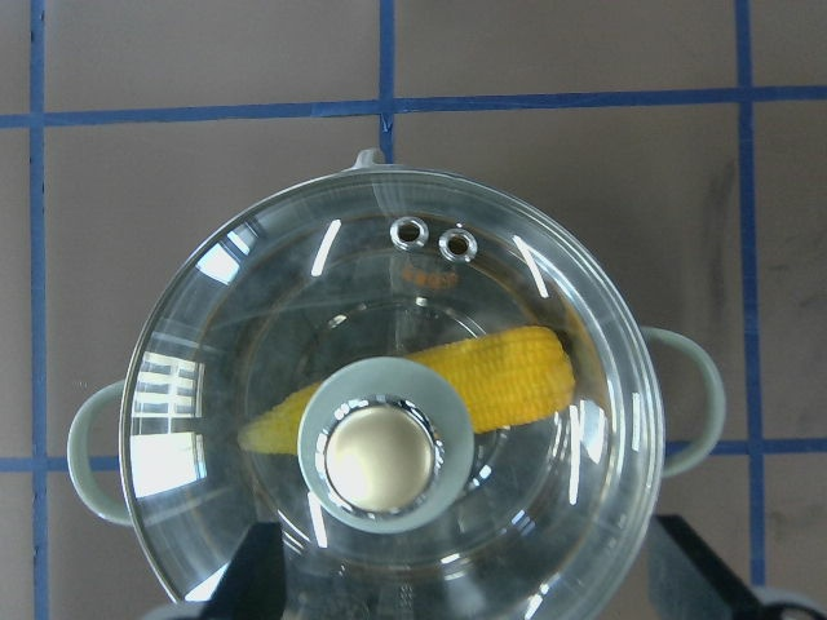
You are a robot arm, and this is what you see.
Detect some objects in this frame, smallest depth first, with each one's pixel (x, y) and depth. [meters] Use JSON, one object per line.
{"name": "glass pot lid", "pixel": [442, 403], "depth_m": 0.227}
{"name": "yellow corn cob", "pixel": [514, 376], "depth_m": 0.303}

